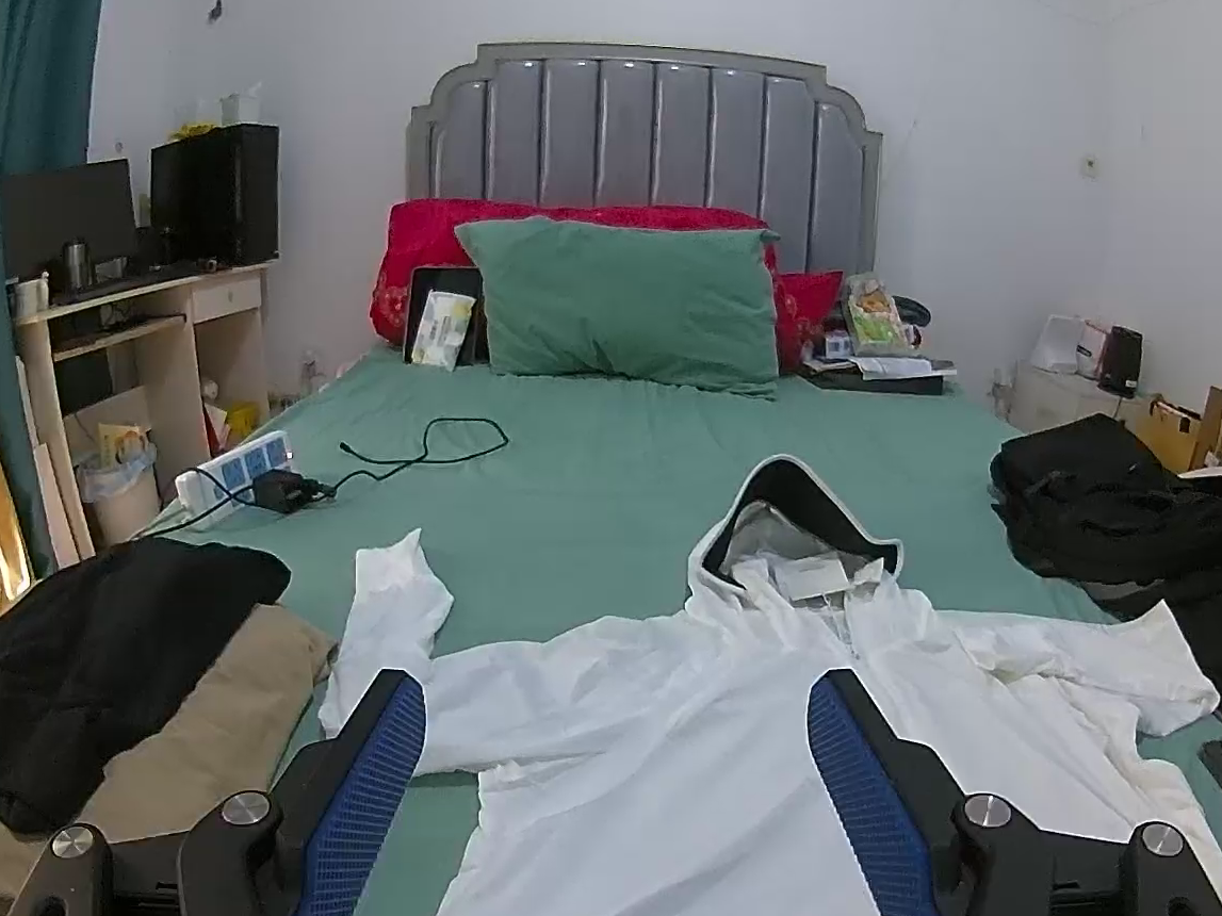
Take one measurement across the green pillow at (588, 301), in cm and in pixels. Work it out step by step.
True size ≈ 59.7 cm
Edge pixels: (484, 295), (774, 314)
Size in the image = √((774 − 484)² + (314 − 295)²) = 291 px
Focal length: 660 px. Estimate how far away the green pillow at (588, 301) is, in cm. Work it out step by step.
Depth = focal length × true size ÷ size in the image = 660 × 59.7 ÷ 291 = 135.4 cm
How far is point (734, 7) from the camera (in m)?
1.517
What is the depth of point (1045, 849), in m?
0.061
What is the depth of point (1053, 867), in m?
0.058
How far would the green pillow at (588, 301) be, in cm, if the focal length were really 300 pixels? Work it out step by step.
Depth = focal length × true size ÷ size in the image = 300 × 59.7 ÷ 291 = 61.5 cm
